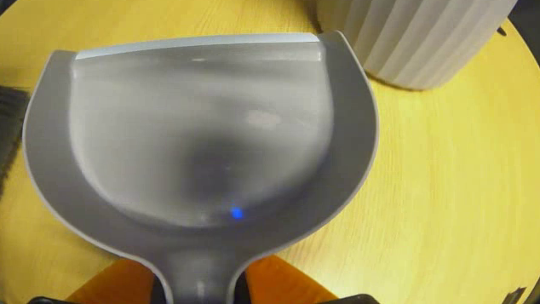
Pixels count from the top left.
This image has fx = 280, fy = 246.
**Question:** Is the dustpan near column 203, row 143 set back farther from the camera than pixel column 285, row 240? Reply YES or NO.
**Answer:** YES

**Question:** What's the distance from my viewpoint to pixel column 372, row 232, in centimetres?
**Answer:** ~18.4 cm

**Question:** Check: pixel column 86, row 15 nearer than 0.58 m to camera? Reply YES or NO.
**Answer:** YES

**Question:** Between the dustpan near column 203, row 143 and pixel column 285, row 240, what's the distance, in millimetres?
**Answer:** ~75 mm

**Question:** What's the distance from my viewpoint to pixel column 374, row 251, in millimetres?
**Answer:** ~178 mm

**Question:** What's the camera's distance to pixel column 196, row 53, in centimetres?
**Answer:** ~14.7 cm

